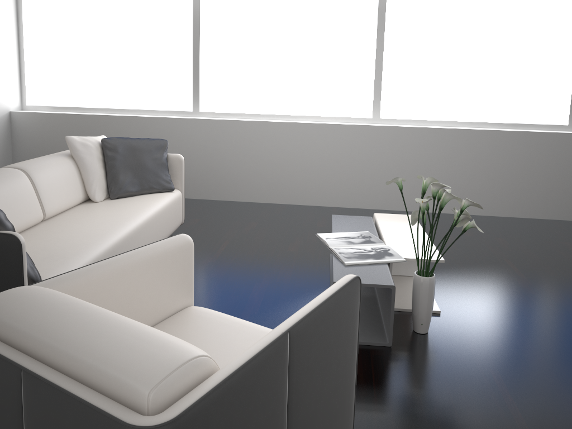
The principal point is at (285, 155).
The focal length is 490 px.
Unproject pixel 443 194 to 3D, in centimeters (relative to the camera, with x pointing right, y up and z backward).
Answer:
(82, -20, -256)

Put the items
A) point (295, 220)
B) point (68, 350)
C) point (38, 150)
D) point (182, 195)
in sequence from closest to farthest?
point (68, 350)
point (182, 195)
point (295, 220)
point (38, 150)

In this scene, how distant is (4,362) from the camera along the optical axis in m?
1.05

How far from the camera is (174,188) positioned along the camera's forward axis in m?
3.91

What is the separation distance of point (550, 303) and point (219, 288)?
2.00m

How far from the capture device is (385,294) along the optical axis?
2612mm

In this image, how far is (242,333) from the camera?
1.73 metres

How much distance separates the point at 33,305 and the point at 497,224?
14.3 ft

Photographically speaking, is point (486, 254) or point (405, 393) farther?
point (486, 254)

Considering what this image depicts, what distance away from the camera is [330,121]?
17.2ft

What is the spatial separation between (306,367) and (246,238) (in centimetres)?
274

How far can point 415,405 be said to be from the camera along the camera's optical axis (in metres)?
1.96

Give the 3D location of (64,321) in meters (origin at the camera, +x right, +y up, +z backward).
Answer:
(-0.50, -0.38, -1.11)

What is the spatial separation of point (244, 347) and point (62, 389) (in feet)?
2.54

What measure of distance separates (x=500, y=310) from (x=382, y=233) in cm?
81

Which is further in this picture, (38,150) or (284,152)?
(38,150)

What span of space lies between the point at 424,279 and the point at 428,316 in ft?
0.67

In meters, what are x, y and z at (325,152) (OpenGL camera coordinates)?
(0.41, 0.03, -5.08)

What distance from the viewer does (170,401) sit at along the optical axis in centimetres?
94

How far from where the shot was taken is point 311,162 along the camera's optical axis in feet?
16.8

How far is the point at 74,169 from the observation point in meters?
3.50

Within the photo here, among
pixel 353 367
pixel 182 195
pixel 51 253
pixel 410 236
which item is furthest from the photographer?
pixel 182 195

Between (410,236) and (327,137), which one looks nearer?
(410,236)
